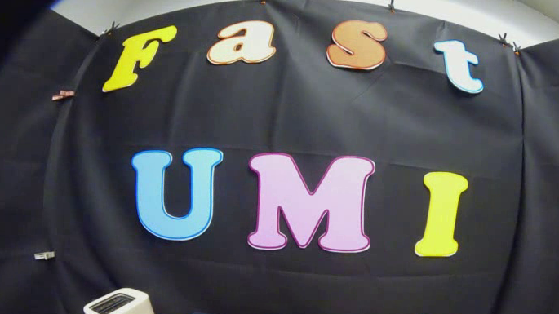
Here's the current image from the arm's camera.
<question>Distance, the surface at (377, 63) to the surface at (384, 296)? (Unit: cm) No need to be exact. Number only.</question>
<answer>94</answer>
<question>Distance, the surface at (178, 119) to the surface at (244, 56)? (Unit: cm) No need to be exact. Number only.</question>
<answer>34</answer>
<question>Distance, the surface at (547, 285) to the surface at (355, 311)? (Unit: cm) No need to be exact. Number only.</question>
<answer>71</answer>
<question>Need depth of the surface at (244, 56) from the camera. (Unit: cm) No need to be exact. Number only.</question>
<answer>93</answer>
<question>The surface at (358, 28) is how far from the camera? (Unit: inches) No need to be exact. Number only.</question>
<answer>36</answer>
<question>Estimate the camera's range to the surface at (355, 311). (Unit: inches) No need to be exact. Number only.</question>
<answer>28</answer>
